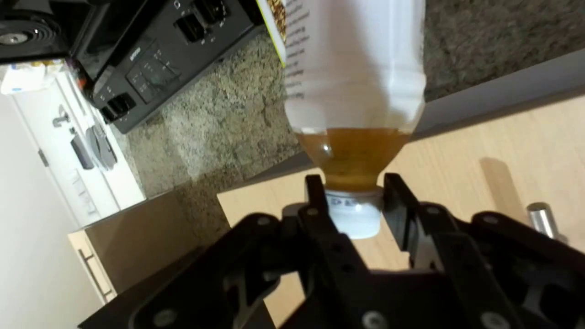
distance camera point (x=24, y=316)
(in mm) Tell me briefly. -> The picture puts point (x=24, y=316) at a depth of 2105 mm.
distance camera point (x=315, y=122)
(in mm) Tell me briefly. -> The picture puts point (x=315, y=122) at a depth of 142 mm.
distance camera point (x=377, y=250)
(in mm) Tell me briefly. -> The picture puts point (x=377, y=250) at a depth of 349 mm.
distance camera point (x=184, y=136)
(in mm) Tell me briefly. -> The picture puts point (x=184, y=136) at a depth of 1014 mm.
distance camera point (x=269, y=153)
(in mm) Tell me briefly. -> The picture puts point (x=269, y=153) at a depth of 799 mm.
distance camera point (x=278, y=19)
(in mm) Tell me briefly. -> The picture puts point (x=278, y=19) at a depth of 465 mm.
